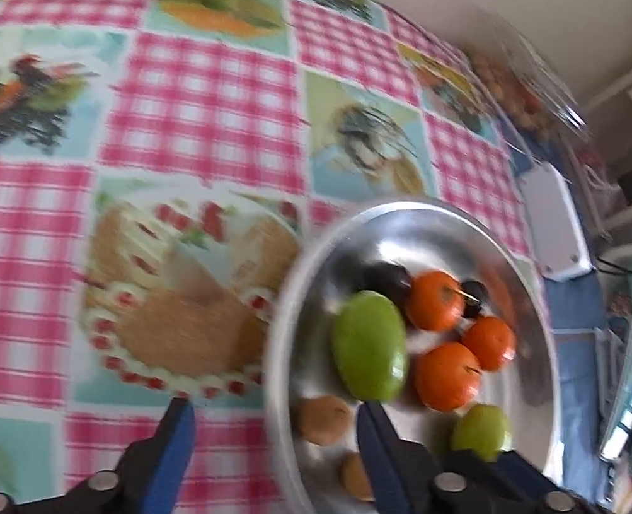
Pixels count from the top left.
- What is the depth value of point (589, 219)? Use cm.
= 48.7
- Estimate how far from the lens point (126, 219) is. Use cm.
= 17.2
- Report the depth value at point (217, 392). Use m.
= 0.163
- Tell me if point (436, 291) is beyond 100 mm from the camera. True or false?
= True
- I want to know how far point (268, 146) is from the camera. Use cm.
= 22.9
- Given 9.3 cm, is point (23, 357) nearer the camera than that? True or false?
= False
